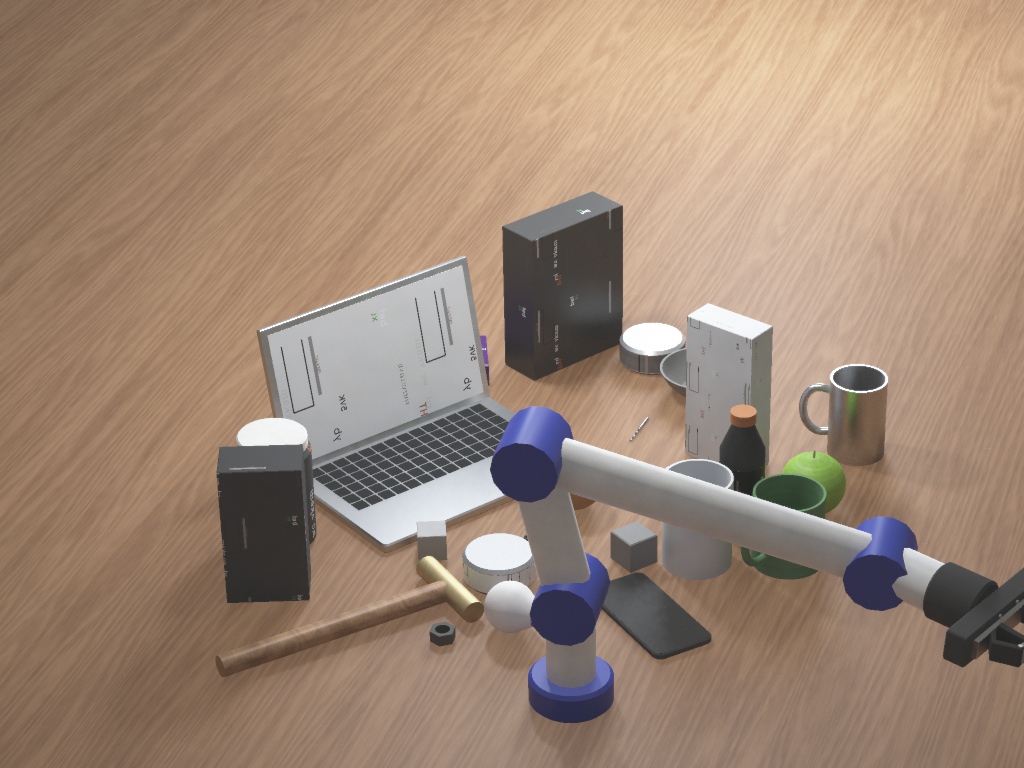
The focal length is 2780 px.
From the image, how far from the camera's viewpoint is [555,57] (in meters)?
4.514

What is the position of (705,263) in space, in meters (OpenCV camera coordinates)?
(0.269, -0.167, 3.865)

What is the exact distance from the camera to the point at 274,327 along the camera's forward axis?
10.884ft

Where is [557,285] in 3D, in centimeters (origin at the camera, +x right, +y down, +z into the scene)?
(5.8, -12.5, 354.5)

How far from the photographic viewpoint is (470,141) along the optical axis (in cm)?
423.5

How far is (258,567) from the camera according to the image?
312.8 cm

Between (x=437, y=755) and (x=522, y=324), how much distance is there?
0.815 m

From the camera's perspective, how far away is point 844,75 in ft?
14.529

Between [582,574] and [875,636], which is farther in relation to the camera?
[875,636]

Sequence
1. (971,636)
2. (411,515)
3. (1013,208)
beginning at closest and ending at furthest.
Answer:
1. (971,636)
2. (411,515)
3. (1013,208)

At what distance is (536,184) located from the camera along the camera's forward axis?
4.098 m

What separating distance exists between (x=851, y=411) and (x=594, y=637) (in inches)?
22.87

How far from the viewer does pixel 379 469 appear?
132.86 inches

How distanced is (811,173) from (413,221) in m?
0.601

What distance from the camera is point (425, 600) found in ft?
10.226

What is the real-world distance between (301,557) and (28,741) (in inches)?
14.97

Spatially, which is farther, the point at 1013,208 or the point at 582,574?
the point at 1013,208

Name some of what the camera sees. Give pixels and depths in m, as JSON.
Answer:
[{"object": "box", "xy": [725, 377], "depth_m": 3.323}, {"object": "phone", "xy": [653, 617], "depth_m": 3.096}]
